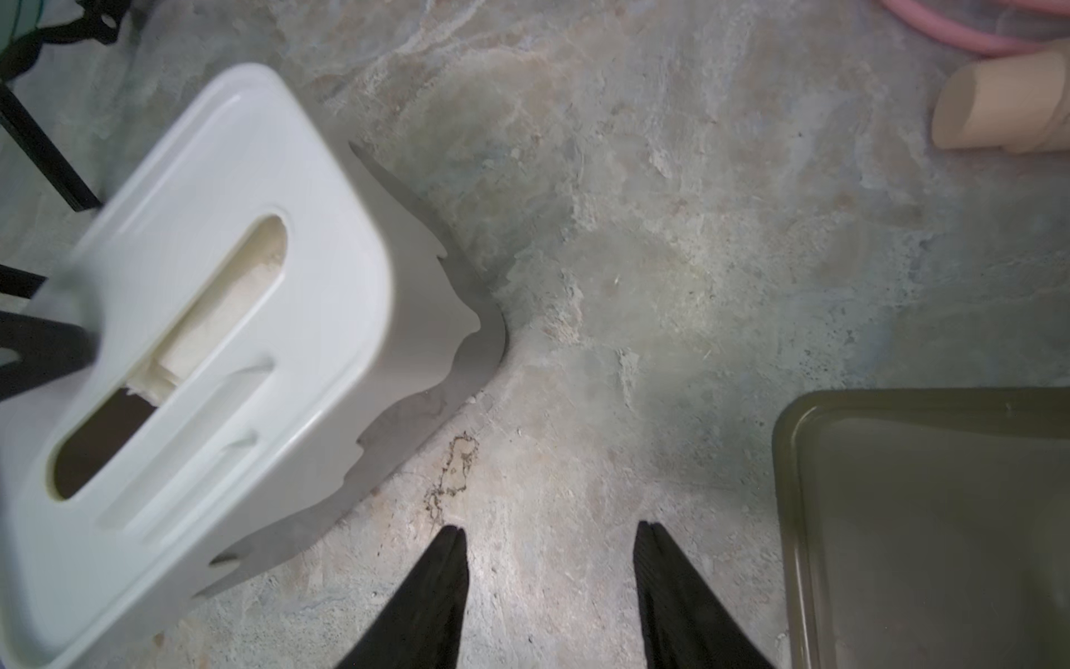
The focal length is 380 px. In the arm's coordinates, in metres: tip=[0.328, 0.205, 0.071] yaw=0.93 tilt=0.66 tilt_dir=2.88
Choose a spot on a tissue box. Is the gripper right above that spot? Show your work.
Tissue box: pixel (324, 324)
Going straight down, the gripper lands at: (590, 481)
Error right in the image ≈ -0.059 m
Error up in the image ≈ 0.052 m
Image right, in the arm's axes = (cos(yaw), sin(yaw)) = (cos(0.93), sin(0.93)) = (0.598, 0.802)
Image up, in the arm's axes = (-sin(yaw), cos(yaw)) = (-0.802, 0.598)
Move = error right × image right + error up × image up = -0.059 × (0.598, 0.802) + 0.052 × (-0.802, 0.598) = (-0.077, -0.016) m
New position = tip + move = (0.328, 0.205) + (-0.077, -0.016) = (0.251, 0.189) m
Distance to move = √((-0.077)² + (-0.016)²) = 0.079 m
Lined up (within 0.02 m)? 0.079 ≥ 0.02, so no
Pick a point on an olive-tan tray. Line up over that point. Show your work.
Olive-tan tray: pixel (927, 521)
Going straight down, the gripper lands at: (590, 481)
Error right in the image ≈ 0.111 m
Error up in the image ≈ -0.003 m
Image right, in the arm's axes = (cos(yaw), sin(yaw)) = (cos(0.93), sin(0.93)) = (0.598, 0.802)
Image up, in the arm's axes = (-sin(yaw), cos(yaw)) = (-0.802, 0.598)
Move = error right × image right + error up × image up = 0.111 × (0.598, 0.802) + (-0.003) × (-0.802, 0.598) = (0.069, 0.087) m
New position = tip + move = (0.328, 0.205) + (0.069, 0.087) = (0.397, 0.292) m
Distance to move = √(0.069² + 0.087²) = 0.111 m
Lined up to begin with (within 0.02 m)? 0.111 ≥ 0.02, so no
